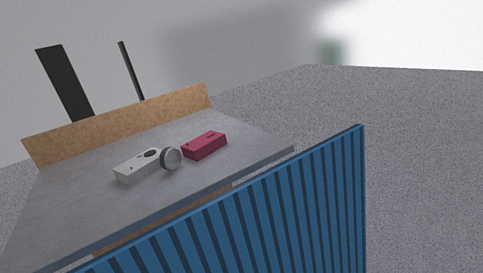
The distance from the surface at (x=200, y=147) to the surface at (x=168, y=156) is 4.8 in.
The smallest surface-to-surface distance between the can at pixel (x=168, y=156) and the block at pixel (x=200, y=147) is 1.1 in.
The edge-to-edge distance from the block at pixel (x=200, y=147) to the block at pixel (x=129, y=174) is 1.8 in.
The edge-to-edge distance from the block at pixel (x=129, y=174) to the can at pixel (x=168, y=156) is 1.3 in.
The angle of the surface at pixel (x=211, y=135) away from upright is 88°.
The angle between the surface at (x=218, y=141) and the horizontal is 89°.
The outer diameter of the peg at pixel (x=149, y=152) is 1.9 in.
